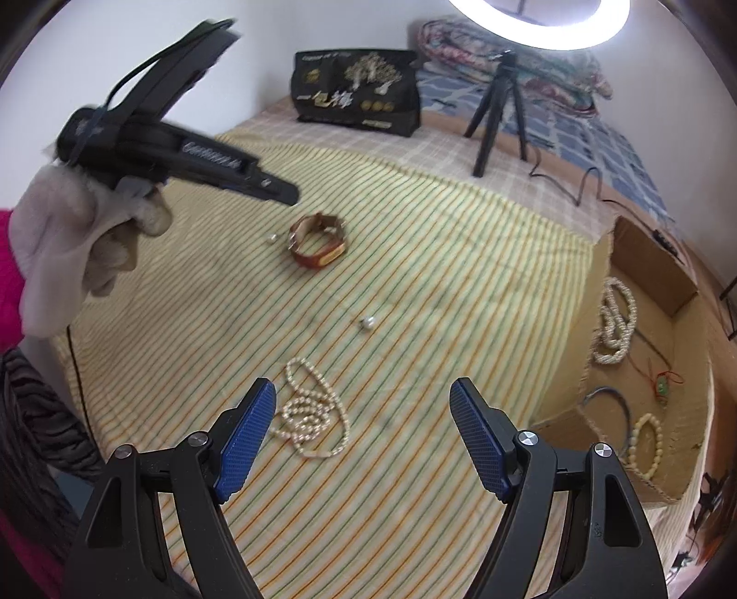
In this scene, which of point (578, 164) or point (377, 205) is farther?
point (578, 164)

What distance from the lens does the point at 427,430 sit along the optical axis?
0.566 feet

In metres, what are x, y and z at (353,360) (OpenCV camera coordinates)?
(-0.007, 0.038, 0.200)

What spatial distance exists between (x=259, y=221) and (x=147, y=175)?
0.168 m

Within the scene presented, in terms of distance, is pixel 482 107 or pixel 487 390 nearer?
pixel 487 390

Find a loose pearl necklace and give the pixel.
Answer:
(313, 410)

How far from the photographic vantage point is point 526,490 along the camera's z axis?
0.162 ft

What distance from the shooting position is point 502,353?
0.646ft

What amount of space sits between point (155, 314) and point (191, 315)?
0.158 ft

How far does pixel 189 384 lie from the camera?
19.3 centimetres

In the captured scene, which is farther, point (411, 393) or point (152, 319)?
point (152, 319)

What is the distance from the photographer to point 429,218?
0.914ft

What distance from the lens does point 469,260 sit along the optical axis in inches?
9.73

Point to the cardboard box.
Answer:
(654,277)

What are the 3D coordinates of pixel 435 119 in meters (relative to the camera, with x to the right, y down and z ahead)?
(0.140, -0.362, 0.448)

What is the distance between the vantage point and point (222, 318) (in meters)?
0.225

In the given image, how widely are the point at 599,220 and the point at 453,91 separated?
2.045 feet

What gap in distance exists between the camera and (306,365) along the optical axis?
0.654 feet

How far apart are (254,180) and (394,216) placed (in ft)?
0.520
